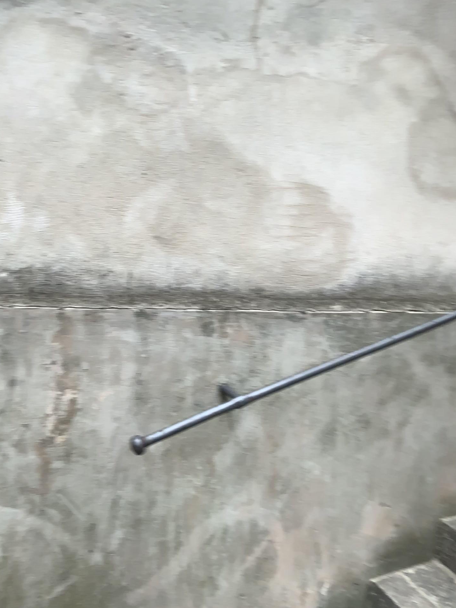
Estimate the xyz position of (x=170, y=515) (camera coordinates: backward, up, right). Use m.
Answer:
(-1.57, -0.65, -0.18)

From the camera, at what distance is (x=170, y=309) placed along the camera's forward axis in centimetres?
155

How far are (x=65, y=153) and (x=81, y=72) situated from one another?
241 mm

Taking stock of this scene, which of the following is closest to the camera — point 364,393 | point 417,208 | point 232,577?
point 232,577

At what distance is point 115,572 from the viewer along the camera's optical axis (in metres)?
1.52

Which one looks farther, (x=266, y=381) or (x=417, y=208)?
(x=417, y=208)

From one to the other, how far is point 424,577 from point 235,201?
1.45 meters

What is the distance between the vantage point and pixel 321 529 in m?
1.76

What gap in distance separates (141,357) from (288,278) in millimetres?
556

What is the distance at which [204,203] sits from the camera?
63.4 inches

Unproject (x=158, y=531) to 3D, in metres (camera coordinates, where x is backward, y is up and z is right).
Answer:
(-1.56, -0.70, -0.21)

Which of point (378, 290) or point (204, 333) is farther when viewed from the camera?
point (378, 290)

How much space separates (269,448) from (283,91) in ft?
3.90

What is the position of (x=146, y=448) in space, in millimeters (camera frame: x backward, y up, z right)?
(-1533, -433, -244)

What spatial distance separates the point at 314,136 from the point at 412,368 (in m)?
0.90

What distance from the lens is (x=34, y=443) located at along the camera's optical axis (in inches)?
55.9

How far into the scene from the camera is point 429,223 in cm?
194

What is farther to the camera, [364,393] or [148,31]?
[364,393]

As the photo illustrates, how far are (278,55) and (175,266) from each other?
31.1 inches

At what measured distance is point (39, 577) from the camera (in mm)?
1445

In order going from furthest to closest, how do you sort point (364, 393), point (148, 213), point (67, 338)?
point (364, 393)
point (148, 213)
point (67, 338)

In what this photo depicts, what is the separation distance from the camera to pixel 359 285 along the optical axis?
71.1 inches

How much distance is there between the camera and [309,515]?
175 centimetres
